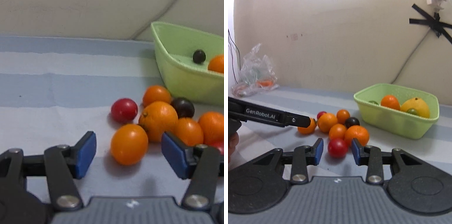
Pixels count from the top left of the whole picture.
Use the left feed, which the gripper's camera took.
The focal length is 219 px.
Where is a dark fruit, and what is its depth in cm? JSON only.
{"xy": [199, 56], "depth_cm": 36.1}
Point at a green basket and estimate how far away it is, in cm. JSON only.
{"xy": [209, 86], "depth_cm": 24.3}
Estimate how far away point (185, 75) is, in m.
0.24
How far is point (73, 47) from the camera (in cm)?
32.1
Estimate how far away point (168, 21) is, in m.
0.41
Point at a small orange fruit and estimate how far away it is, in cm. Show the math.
Pixel: (129, 144)
Edges: (114, 160), (144, 130)
Apparent size = √((144 − 114)² + (160 − 130)²) = 42 px
Real size ≈ 3.3 cm
Distance from the camera = focal length × real size / apparent size = 219 × 3.3 / 42 = 17.2 cm
